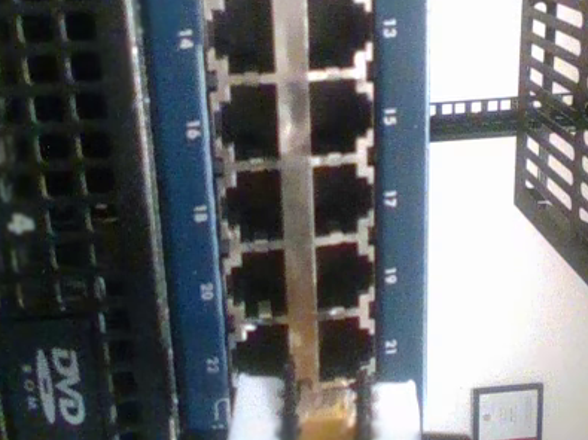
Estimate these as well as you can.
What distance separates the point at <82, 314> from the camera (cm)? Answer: 14.1 cm.
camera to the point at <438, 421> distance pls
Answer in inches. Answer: 147.5 in.
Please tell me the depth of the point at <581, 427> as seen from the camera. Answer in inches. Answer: 152.9 in.
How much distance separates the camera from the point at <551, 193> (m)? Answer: 0.565 m.
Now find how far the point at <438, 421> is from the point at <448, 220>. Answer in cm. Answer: 97.7 cm.
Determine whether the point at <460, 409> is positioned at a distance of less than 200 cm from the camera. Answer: No.
